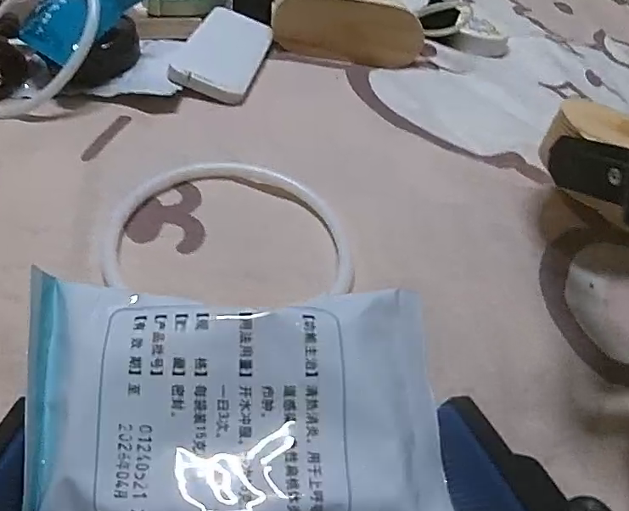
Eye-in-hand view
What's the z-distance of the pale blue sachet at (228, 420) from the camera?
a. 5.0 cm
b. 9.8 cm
b.
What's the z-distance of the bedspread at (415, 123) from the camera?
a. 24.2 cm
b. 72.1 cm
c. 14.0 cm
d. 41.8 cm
a.
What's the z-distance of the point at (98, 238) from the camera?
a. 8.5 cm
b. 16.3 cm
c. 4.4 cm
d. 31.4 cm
b.
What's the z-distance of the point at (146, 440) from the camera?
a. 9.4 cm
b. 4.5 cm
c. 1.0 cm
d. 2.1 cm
a.
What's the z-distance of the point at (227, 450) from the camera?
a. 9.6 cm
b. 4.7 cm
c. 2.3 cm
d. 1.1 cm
a.
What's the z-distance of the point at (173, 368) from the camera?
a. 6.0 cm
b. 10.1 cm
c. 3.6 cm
b.
